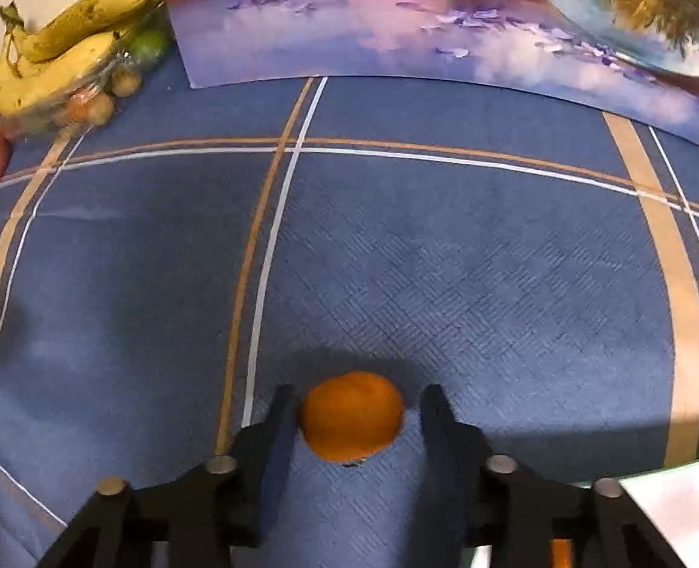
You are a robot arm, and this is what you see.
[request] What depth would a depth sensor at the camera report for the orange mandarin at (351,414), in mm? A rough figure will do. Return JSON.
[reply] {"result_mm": 107}
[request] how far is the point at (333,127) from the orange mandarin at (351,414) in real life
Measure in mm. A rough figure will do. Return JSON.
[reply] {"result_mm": 150}
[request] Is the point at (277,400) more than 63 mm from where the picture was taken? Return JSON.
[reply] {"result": true}
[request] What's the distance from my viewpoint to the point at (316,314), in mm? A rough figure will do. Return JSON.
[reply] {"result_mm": 149}
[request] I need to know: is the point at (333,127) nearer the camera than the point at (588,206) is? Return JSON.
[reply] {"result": false}
